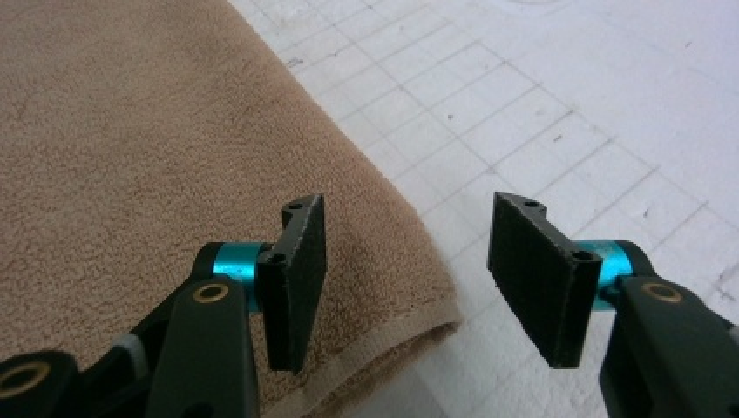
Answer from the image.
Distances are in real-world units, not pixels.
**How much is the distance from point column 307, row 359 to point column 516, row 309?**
around 2.1 inches

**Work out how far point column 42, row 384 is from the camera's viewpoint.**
around 1.9 inches

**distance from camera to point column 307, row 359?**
around 3.7 inches

